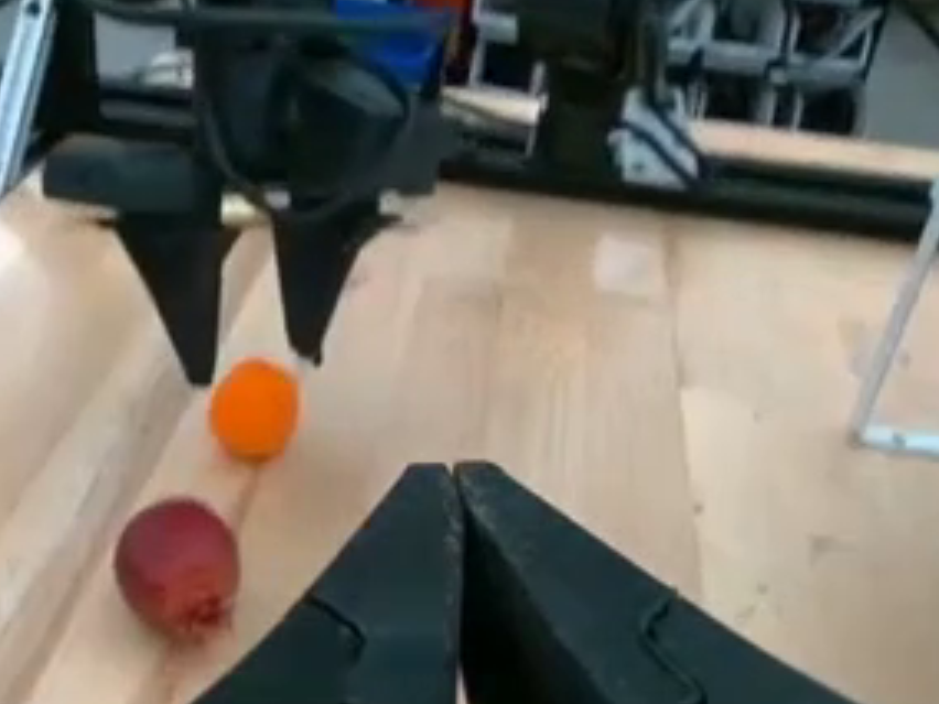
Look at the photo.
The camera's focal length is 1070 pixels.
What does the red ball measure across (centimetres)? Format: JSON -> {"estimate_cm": 4.3}
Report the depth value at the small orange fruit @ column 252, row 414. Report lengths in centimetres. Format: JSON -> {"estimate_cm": 46.3}
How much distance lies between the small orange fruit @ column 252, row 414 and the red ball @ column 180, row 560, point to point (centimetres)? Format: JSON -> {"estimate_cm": 10.2}
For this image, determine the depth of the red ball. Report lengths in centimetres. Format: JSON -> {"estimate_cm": 37.3}
